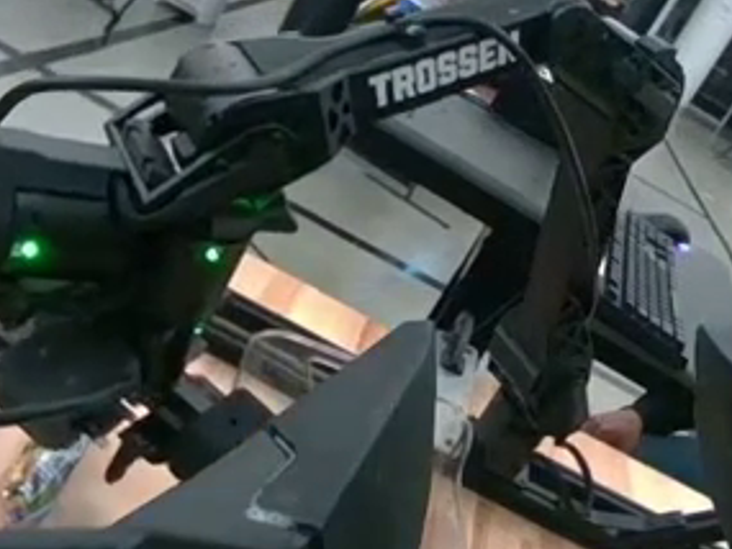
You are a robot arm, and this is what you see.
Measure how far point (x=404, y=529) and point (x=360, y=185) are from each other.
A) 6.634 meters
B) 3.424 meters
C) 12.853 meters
B
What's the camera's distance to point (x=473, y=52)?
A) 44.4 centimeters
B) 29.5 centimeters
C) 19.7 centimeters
A
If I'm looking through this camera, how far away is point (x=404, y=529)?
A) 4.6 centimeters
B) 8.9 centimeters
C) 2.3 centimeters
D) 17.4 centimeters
B
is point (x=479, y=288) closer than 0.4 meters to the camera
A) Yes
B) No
B
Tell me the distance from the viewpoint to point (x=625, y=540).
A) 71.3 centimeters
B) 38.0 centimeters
A
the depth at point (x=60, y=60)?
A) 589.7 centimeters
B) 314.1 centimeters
B
